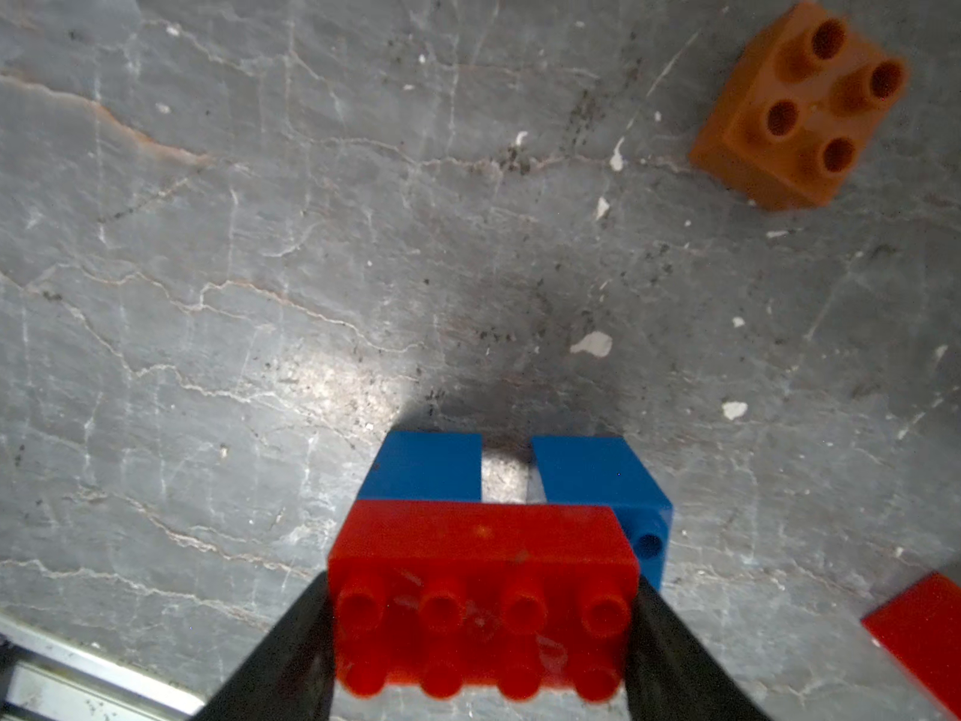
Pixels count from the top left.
(1) Is the brown square brick at (803, 105) farther from the right or left edge of the photo?
Solution: left
(2) If the gripper were directly over the long red brick at (480, 544) but should be over the brown square brick at (803, 105), which way should it shift to correct the error, left or right?
Solution: right
